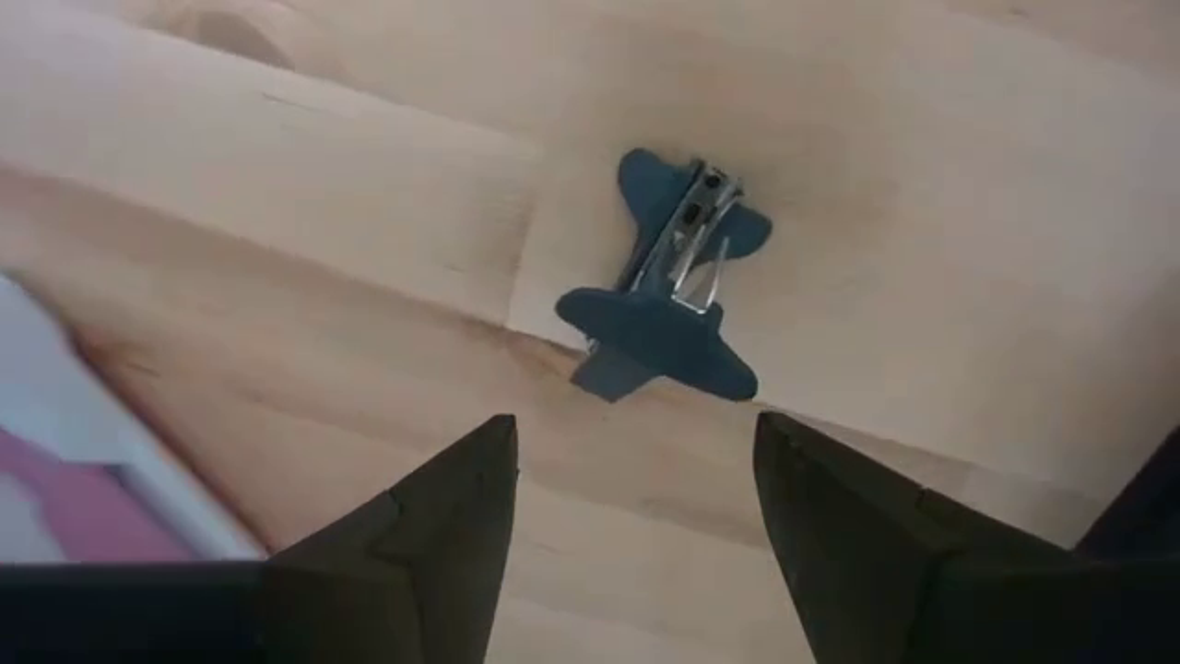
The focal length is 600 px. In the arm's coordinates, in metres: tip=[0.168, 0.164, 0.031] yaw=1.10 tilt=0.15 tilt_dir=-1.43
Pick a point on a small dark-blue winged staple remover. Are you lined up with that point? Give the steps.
Small dark-blue winged staple remover: pixel (659, 294)
Going straight down, the gripper lands at: (649, 343)
Offset right in the image ~ 0.002 m
Offset up in the image ~ 0.012 m
Image right, in the arm's axes = (cos(yaw), sin(yaw)) = (cos(1.10), sin(1.10)) = (0.454, 0.891)
Image up, in the arm's axes = (-sin(yaw), cos(yaw)) = (-0.891, 0.454)
Move = offset right * image right + offset up * image up = 0.002 * (0.454, 0.891) + 0.012 * (-0.891, 0.454) = (-0.010, 0.007) m
New position = tip + move = (0.168, 0.164) + (-0.010, 0.007) = (0.158, 0.171) m
Length of the move = sqrt((-0.010)**2 + 0.007**2) = 0.012 m
Lined up (within 0.02 m)? 0.012 < 0.02, so yes
